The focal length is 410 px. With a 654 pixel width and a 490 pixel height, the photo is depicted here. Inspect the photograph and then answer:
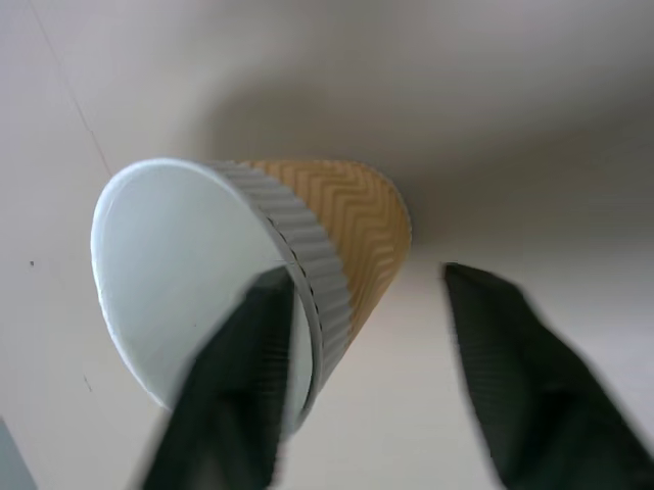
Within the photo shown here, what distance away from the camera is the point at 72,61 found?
0.859ft

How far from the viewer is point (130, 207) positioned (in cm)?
11.5

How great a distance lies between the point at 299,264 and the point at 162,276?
65 mm

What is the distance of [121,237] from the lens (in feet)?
0.389

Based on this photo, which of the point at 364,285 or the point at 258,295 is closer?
the point at 258,295

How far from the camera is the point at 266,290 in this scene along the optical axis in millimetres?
81

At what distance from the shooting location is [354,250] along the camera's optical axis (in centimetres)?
10.9

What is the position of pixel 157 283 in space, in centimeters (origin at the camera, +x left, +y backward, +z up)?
(5.5, -13.0, -1.2)

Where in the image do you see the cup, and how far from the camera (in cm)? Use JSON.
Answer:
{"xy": [347, 213], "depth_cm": 11.5}

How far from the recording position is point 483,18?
0.449 feet

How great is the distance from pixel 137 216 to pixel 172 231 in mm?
12

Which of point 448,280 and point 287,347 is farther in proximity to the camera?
point 448,280

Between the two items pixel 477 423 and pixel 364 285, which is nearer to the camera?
pixel 477 423

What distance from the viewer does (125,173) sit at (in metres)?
0.109

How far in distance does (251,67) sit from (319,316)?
5.68 inches

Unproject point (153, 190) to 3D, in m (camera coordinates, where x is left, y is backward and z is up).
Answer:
(0.049, -0.113, 0.016)

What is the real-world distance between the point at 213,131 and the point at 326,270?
0.488 ft

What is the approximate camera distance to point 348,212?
0.116 m
